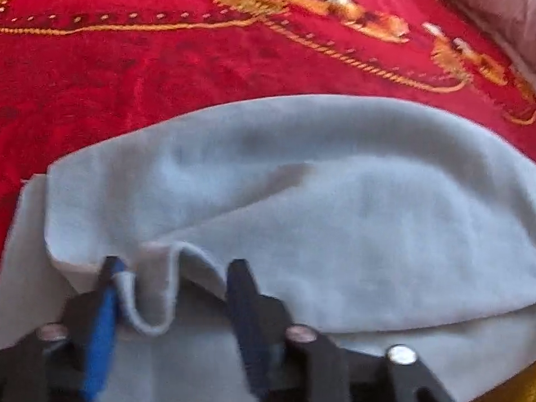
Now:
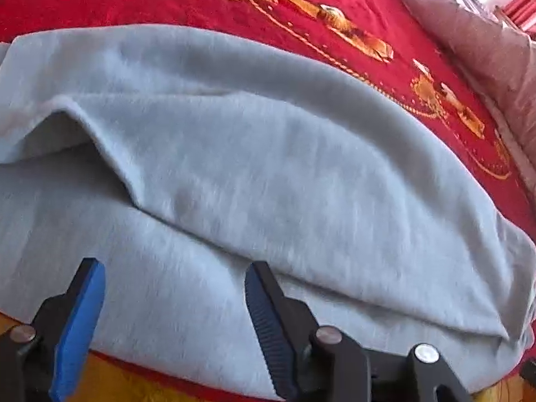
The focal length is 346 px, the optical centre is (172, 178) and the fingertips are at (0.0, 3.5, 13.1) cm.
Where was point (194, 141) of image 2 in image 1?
[285, 244]
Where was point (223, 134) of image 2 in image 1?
[308, 224]
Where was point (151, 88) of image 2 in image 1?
[220, 190]
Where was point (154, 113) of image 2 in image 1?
[243, 231]
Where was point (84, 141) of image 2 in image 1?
[187, 282]
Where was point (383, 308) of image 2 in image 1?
[466, 321]
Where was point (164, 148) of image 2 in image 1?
[260, 260]
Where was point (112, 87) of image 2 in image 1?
[183, 205]
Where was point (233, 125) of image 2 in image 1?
[315, 210]
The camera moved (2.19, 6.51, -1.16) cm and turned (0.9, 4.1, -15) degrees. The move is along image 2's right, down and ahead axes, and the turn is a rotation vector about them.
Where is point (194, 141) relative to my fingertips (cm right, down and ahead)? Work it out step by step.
Match in image 1: (285, 244)
Lens distortion: small
With the camera's turn undone = (285, 244) rotated by (-0.9, -4.1, 15) degrees = (238, 272)
Shift in y = 272 − 141 = 131 px
Pixels from centre = 272 − 178 = 94 px
Depth = (focal length × move down − pixels from centre × move ahead) ÷ shift = (346 × 6.51 − 94 × (-1.16)) ÷ 131 = (2252.46 − (-109.04)) ÷ 131 = 2361.5 ÷ 131 = 18.0 cm
Right of the camera = (x − centre x) × depth ÷ focal length = (194 − 172) × 18.0 ÷ 346 = 1.1 cm
Down from the camera = (y − centre y) × depth ÷ focal length = (141 − 178) × 18.0 ÷ 346 = -1.9 cm
Offset = (right, down, depth) − fingertips = (1.1, -1.9, 18.0) − (0.0, 3.5, 13.1) = (1.1, -5.4, 4.9) cm
Is that point where the fingertips would close? no
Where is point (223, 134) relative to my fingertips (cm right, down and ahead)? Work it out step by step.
Match in image 1: (308, 224)
Lens distortion: small
With the camera's turn undone = (308, 224) rotated by (-0.9, -4.1, 15) degrees = (264, 258)
Shift in y = 258 − 134 = 124 px
Pixels from centre = 258 − 178 = 80 px
Depth = (focal length × move down − pixels from centre × move ahead) ÷ shift = (346 × 6.51 − 80 × (-1.16)) ÷ 124 = (2252.46 − (-92.8)) ÷ 124 = 2345.26 ÷ 124 = 18.9 cm
Right of the camera = (x − centre x) × depth ÷ focal length = (223 − 172) × 18.9 ÷ 346 = 2.8 cm
Down from the camera = (y − centre y) × depth ÷ focal length = (134 − 178) × 18.9 ÷ 346 = -2.4 cm
Offset = (right, down, depth) − fingertips = (2.8, -2.4, 18.9) − (0.0, 3.5, 13.1) = (2.8, -5.9, 5.8) cm
Is that point where the fingertips would close? no
